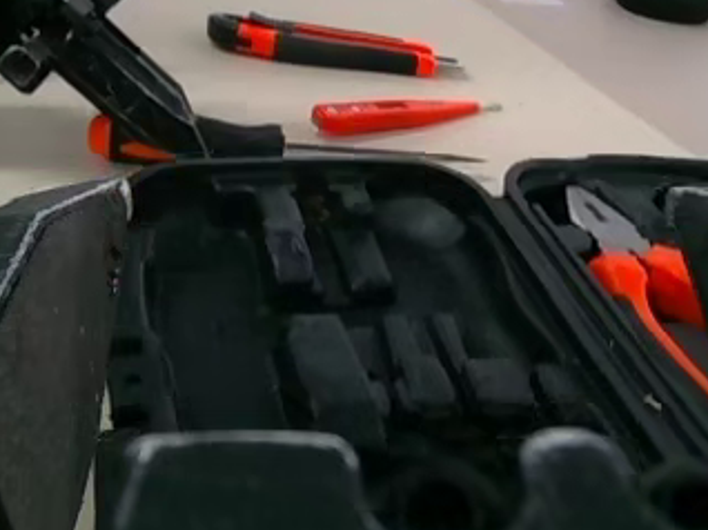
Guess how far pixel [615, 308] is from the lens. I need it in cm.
28.1 centimeters

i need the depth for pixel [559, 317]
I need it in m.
0.281 meters

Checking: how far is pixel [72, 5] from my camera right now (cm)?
33.3 centimeters

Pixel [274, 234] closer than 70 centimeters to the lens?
yes

